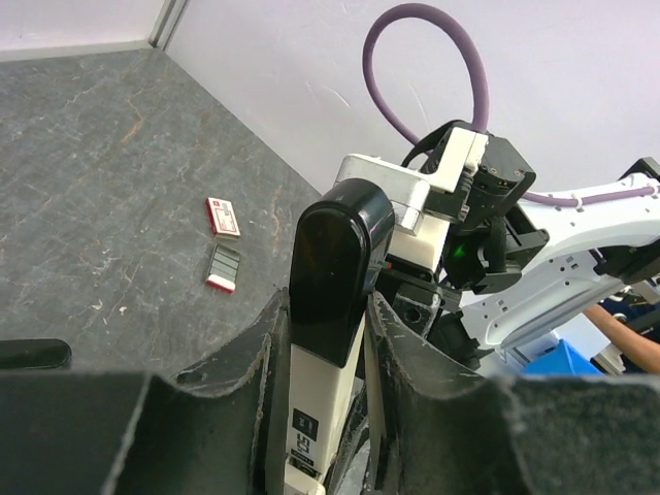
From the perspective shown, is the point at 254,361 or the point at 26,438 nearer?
the point at 26,438

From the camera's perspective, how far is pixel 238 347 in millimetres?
92

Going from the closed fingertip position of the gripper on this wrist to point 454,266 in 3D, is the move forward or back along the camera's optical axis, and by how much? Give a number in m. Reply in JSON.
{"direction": "forward", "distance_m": 0.178}

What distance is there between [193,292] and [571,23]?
2.350 feet

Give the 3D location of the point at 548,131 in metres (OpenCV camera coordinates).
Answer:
(0.387, -0.214, 0.733)

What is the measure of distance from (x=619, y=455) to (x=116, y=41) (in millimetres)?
909

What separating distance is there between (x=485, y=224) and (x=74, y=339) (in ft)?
1.270

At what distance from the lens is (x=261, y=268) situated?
611 millimetres

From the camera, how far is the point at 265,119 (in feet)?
2.819

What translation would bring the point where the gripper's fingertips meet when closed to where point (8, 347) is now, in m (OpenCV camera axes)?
(-0.245, 0.055, 0.153)

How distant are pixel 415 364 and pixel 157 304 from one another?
444 mm

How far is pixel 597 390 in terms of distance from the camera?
3.3 cm

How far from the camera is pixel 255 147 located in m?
0.806

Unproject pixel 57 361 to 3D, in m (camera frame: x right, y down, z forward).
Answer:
(-0.218, 0.088, 0.313)

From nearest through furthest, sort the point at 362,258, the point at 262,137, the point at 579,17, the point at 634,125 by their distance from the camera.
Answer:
the point at 362,258 < the point at 579,17 < the point at 634,125 < the point at 262,137

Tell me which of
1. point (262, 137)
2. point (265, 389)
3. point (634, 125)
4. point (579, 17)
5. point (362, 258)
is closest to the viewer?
point (265, 389)

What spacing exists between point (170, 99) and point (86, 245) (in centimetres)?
37.8

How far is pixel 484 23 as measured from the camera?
2.235 ft

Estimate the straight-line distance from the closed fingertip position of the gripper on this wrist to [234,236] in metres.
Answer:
0.483

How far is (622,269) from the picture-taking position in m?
0.458

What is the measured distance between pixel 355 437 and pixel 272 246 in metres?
0.460

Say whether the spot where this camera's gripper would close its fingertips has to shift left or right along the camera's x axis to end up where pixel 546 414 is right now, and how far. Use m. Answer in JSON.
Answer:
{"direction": "right", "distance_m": 0.019}

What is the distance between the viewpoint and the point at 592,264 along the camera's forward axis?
1.582 feet

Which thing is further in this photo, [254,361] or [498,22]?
[498,22]

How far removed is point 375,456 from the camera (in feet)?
0.325

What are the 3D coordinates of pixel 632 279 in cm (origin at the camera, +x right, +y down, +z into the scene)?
(34.1, 3.6, 46.1)

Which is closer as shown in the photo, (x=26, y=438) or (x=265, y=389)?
(x=26, y=438)
